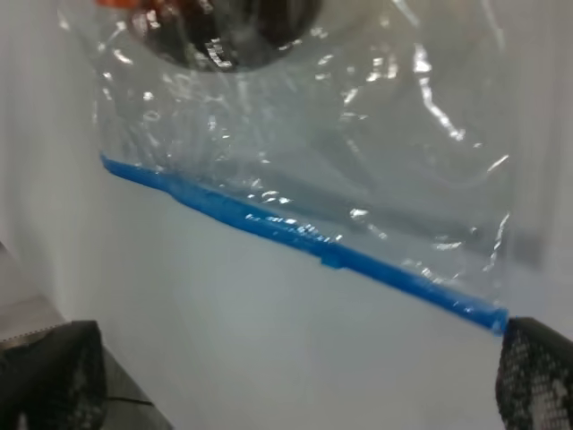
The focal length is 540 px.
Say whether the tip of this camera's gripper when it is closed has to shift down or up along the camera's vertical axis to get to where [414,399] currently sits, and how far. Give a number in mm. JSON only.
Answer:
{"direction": "down", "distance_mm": 52}

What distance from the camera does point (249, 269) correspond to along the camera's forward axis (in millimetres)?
326

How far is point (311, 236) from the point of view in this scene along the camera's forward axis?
27.1 centimetres

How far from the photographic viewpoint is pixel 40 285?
0.651 m

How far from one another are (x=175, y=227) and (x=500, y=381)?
29.5cm

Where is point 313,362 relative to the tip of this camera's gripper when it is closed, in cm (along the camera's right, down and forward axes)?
(1.1, 4.9, 17.5)

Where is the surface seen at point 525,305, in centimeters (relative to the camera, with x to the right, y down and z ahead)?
(8.5, 3.2, 19.8)

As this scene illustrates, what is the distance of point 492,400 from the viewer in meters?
0.216

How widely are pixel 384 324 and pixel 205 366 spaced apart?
0.179 meters

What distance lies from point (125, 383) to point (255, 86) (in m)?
0.339

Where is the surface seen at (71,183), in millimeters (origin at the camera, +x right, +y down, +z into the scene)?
(-208, -31, 525)

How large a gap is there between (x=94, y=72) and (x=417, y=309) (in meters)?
0.337

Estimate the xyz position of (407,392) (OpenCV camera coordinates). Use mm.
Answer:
(54, 80, 248)

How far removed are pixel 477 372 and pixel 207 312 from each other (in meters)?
0.202

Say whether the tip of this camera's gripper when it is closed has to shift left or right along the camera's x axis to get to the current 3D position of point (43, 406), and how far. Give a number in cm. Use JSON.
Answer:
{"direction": "left", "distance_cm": 4.4}

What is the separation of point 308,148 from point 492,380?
13.0cm

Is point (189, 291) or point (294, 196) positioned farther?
point (189, 291)

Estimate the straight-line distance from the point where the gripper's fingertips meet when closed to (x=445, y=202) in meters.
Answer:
0.118

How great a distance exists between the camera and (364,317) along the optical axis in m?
0.260

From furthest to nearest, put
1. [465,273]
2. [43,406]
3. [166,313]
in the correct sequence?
1. [166,313]
2. [465,273]
3. [43,406]

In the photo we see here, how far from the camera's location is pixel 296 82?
0.262m

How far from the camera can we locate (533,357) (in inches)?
4.14

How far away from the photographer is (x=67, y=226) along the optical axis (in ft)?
1.810

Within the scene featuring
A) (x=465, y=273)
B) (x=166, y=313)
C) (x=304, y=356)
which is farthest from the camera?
(x=166, y=313)

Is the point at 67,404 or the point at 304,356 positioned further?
the point at 304,356

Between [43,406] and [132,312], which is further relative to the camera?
[132,312]

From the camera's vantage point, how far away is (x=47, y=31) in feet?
1.649
